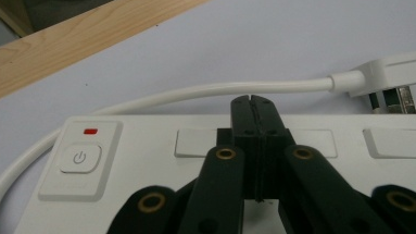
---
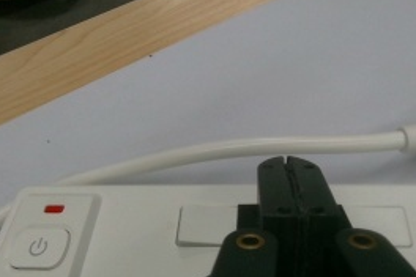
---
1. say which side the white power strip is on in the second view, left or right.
Left.
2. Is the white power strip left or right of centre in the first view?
Left.
